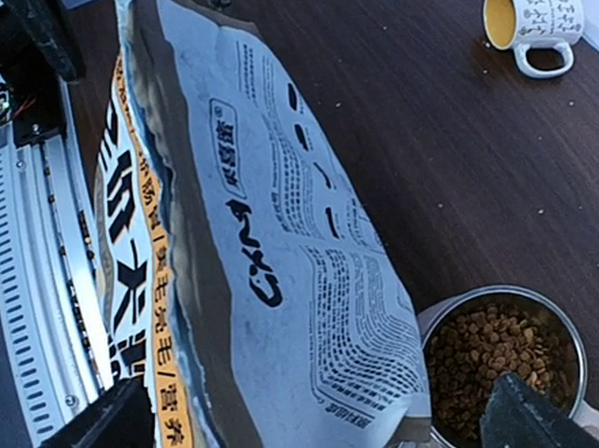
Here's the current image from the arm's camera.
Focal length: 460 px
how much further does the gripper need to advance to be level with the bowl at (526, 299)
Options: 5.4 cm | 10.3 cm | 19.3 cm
19.3 cm
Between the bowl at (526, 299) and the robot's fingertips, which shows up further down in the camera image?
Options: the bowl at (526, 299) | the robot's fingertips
the robot's fingertips
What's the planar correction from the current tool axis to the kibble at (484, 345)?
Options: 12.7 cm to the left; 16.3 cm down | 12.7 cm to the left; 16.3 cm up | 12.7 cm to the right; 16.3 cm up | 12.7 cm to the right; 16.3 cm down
12.7 cm to the right; 16.3 cm down
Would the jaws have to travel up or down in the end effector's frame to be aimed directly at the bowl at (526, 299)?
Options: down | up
down
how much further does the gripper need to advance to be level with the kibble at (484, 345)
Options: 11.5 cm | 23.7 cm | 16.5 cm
16.5 cm
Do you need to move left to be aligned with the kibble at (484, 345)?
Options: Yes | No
No
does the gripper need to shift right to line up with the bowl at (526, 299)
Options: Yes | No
Yes
